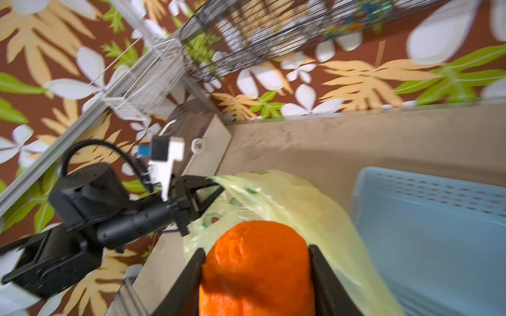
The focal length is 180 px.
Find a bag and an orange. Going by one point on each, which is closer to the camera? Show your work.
Bag: at (267, 195), depth ≈ 24.9 cm
Orange: at (255, 281), depth ≈ 6.7 cm
Comparison: 6.7 < 24.9
Closer: orange
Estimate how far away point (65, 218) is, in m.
0.228
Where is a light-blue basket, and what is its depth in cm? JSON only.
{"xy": [431, 223], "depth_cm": 30.7}
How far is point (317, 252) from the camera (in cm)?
7.8
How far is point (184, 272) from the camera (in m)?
0.071
